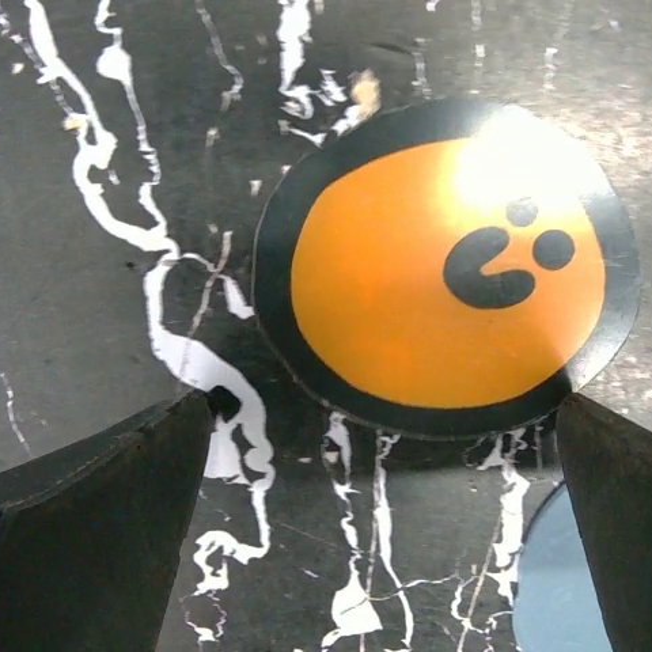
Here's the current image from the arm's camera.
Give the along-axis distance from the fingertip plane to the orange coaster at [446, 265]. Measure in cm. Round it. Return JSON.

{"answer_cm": 2}

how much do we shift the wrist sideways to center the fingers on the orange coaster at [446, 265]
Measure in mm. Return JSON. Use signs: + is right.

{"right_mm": 16}

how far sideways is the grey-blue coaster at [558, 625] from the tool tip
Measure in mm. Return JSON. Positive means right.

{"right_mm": 52}

